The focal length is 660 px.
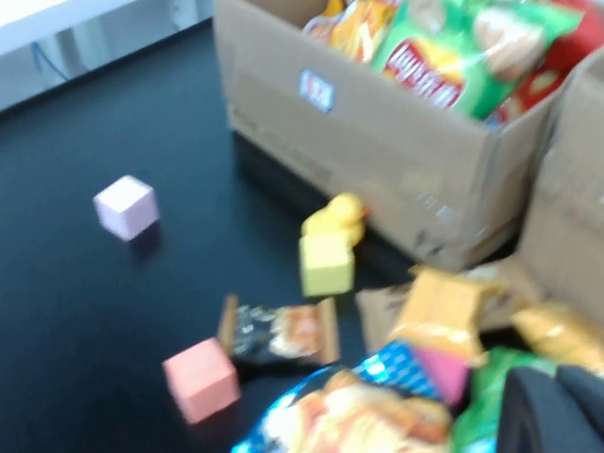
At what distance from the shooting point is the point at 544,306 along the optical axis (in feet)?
1.595

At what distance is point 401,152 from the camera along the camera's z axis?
52.6cm

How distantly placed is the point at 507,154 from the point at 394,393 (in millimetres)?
182

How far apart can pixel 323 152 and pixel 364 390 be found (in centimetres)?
24.9

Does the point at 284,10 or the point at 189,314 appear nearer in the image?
the point at 189,314

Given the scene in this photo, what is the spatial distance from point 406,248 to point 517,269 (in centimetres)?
9.3

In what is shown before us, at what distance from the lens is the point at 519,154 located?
47.5cm

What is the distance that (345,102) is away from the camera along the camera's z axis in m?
0.543

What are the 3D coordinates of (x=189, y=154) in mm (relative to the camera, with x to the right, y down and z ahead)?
(-115, -74, 675)

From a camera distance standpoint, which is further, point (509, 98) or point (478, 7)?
point (509, 98)

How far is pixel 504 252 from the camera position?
56.3 cm

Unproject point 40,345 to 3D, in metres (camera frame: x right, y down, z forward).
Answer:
(-0.205, 0.094, 0.516)

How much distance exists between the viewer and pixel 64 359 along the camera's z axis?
50.6cm

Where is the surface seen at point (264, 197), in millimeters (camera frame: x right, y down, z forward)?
(-35, -28, 628)

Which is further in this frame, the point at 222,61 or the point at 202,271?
the point at 222,61

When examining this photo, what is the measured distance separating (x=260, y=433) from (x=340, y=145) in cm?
26.2

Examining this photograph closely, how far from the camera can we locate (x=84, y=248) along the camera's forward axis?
58.7 centimetres

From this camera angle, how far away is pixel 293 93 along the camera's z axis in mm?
587

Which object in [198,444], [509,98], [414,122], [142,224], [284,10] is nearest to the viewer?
[198,444]

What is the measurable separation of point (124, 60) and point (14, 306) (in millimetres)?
369

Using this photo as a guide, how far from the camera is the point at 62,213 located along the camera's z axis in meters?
0.619

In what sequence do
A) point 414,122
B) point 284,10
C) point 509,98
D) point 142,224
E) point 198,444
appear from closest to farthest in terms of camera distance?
point 198,444 < point 414,122 < point 509,98 < point 142,224 < point 284,10

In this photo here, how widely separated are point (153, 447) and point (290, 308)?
0.139 metres
